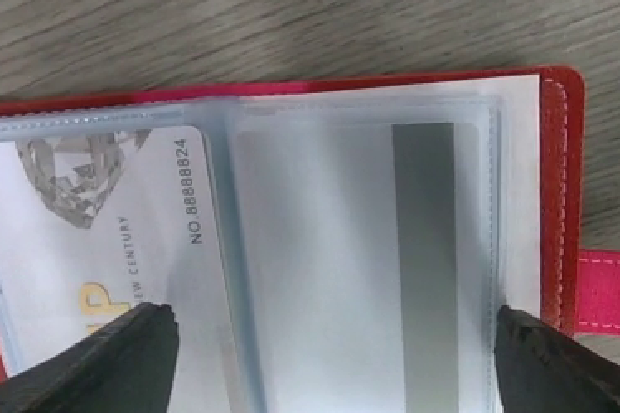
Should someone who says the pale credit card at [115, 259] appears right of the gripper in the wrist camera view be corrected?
yes
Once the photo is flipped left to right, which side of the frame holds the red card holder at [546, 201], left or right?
left
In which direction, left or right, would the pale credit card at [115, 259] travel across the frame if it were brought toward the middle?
right
